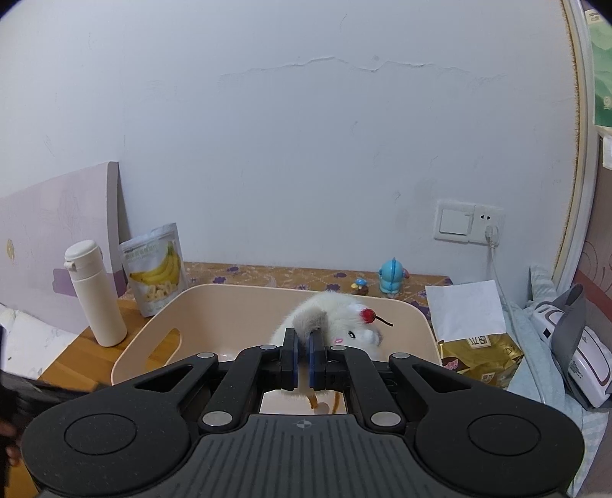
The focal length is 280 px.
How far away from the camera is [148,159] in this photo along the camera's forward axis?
580mm

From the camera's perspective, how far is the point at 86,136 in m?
0.563

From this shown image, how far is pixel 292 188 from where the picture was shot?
0.570 m

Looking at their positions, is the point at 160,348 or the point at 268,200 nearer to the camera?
the point at 160,348

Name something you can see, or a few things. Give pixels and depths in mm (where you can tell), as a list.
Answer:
- white plush toy (337, 318)
- blue figurine (391, 276): 516 mm
- leaning purple board (50, 230)
- basin (230, 307): 358 mm

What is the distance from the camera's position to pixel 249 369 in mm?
80

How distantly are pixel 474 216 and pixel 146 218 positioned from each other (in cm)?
78.5

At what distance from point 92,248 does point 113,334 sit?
0.149 m

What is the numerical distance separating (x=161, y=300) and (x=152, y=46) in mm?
586

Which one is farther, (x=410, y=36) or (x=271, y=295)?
(x=410, y=36)

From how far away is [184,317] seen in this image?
0.334 m

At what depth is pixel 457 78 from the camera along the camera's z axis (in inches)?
16.11

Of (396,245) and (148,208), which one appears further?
(148,208)

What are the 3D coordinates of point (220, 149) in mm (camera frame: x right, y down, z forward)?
(-178, -254, 553)

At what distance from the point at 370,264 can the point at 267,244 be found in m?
0.233

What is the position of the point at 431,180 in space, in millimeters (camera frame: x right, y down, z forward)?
(257, -179, 517)

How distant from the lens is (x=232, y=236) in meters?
0.641

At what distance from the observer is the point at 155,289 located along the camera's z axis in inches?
18.37
